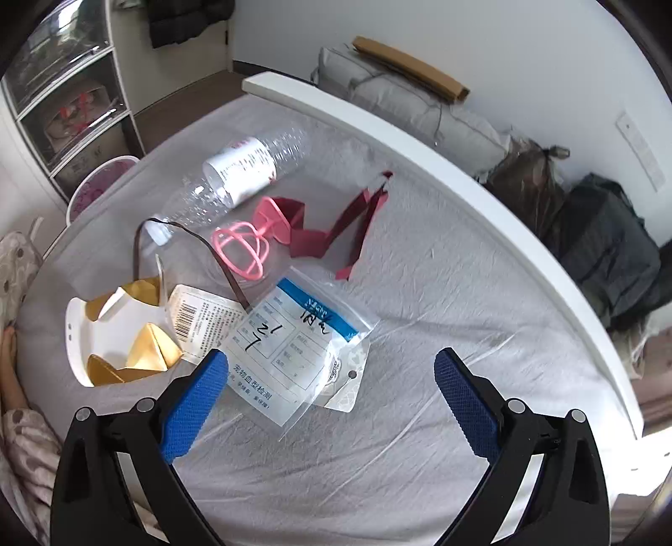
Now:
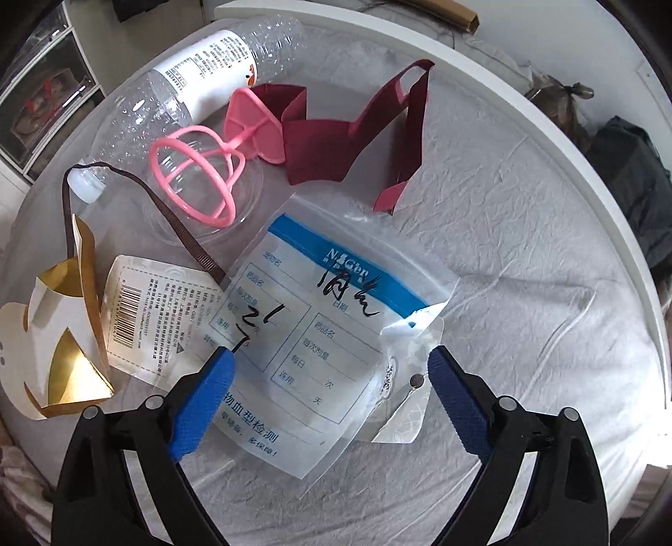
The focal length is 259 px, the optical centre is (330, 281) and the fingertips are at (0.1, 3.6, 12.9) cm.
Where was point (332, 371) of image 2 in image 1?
[304, 360]
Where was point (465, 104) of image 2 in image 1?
[419, 196]
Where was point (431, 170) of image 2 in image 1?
[379, 251]
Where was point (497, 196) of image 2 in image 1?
[425, 267]
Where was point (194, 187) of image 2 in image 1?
[233, 250]
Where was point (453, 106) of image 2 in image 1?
[408, 199]
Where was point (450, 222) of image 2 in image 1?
[385, 286]
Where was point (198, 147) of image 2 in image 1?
[241, 232]
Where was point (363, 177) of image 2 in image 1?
[334, 256]
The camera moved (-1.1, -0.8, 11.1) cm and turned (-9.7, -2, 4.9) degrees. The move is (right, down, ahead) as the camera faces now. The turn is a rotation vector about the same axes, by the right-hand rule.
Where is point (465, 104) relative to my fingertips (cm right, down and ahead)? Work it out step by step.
Match in image 1: (419, 196)
Lens distortion: too large to triangulate
Estimated depth ≈ 17.7 cm
Right of the camera ≈ 12.7 cm
Down from the camera ≈ -16.6 cm
Offset = (right, down, depth) − fingertips = (12.7, -16.6, 17.7) − (0.1, 3.6, 12.9) = (12.6, -20.2, 4.8) cm
Between the fingers? no
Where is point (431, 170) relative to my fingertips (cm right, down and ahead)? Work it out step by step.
Match in image 1: (379, 251)
Lens distortion: too large to triangulate
Estimated depth ≈ 15.5 cm
Right of the camera ≈ 6.9 cm
Down from the camera ≈ -7.5 cm
Offset = (right, down, depth) − fingertips = (6.9, -7.5, 15.5) − (0.1, 3.6, 12.9) = (6.8, -11.1, 2.6) cm
Between the fingers? no
